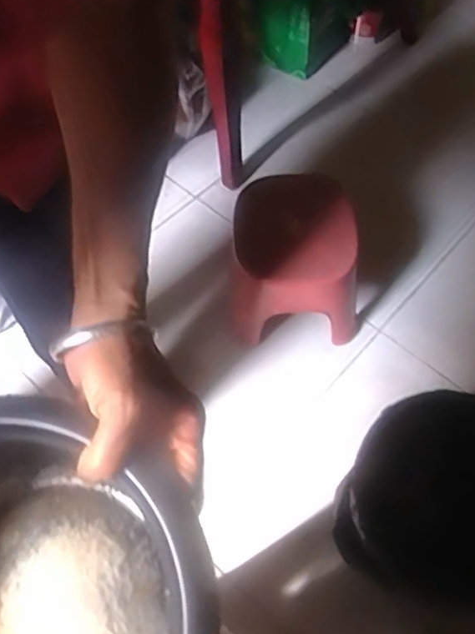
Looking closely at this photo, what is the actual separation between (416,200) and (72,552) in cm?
113.4

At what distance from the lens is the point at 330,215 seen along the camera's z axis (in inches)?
38.70

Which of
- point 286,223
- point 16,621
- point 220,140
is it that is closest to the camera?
point 16,621

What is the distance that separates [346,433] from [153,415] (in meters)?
0.774

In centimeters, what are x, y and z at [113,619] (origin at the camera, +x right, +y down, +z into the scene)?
(-8.1, 20.2, 44.0)

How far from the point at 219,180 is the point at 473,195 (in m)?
0.557

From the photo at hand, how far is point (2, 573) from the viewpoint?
45.6 cm

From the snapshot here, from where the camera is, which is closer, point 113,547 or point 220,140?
point 113,547

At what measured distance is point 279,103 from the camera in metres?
1.560

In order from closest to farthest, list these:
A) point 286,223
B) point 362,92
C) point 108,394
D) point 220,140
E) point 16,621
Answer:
point 108,394 < point 16,621 < point 286,223 < point 220,140 < point 362,92

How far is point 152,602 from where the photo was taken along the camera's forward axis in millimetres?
448

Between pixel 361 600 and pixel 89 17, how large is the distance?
872 millimetres

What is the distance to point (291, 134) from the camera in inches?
61.56

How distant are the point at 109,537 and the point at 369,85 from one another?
129.8 cm

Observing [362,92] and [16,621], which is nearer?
[16,621]

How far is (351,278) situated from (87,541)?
67.3 cm

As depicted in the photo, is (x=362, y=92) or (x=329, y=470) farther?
(x=362, y=92)

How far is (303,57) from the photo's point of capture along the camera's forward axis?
1.395 metres

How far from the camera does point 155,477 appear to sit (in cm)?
36.3

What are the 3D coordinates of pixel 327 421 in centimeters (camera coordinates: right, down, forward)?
(16.7, 18.6, 111.0)

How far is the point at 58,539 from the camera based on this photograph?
460 mm

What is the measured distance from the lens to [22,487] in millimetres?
480

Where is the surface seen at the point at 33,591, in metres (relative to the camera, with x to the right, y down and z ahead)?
(-0.137, 0.185, 0.449)
